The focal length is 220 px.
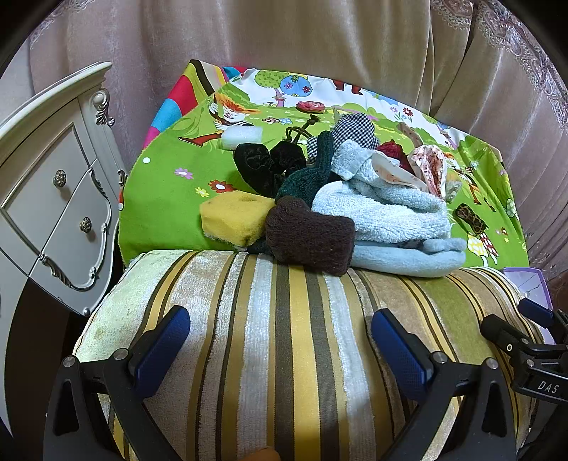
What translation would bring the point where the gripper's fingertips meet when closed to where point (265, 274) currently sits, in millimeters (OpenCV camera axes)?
(-9, -15, 13)

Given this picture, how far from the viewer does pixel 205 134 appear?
1.067ft

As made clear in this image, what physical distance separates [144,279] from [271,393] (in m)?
0.116

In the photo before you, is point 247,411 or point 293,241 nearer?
point 247,411

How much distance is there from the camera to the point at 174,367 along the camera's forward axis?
0.084 meters

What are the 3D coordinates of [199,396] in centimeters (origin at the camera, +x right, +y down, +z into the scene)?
(-3.5, 6.6, 7.4)

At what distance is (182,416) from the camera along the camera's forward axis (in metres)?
0.064

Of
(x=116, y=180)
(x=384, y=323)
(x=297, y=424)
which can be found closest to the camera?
(x=297, y=424)

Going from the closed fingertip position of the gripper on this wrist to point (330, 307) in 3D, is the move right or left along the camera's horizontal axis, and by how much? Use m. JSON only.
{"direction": "right", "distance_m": 0.029}

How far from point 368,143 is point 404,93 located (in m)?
0.572

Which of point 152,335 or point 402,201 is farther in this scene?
point 402,201

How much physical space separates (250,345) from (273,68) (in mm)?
729

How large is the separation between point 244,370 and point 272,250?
0.263 ft

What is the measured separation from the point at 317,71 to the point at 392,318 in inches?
28.19

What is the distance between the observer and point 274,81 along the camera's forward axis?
0.537m

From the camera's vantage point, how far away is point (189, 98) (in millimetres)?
298

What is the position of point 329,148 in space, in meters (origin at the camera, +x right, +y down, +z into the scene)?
(0.051, -0.099, 0.204)

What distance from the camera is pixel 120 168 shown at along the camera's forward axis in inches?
15.13

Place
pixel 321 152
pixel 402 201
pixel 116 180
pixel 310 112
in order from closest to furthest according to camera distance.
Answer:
pixel 402 201 < pixel 321 152 < pixel 116 180 < pixel 310 112

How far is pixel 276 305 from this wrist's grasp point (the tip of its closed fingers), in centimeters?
0.8

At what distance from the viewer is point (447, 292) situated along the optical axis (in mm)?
134

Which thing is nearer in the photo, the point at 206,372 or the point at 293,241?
the point at 206,372

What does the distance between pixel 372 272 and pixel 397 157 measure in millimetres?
153

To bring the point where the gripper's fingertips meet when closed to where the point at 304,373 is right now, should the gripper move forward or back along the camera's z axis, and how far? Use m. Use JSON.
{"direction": "back", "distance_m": 0.043}

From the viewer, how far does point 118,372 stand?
5.0 cm

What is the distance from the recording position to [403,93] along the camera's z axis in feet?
1.709

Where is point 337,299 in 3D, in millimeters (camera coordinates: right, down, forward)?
(35, 33, 127)
